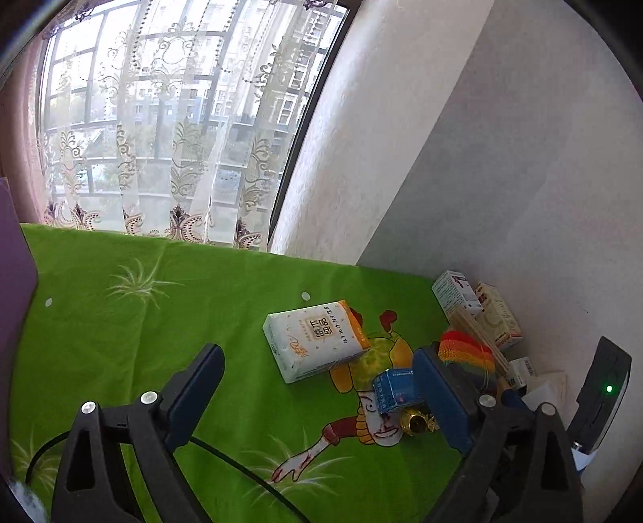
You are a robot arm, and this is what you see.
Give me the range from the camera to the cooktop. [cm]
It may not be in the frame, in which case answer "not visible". not visible
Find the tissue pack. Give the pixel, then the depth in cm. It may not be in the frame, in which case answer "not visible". (316, 340), 17.8 cm
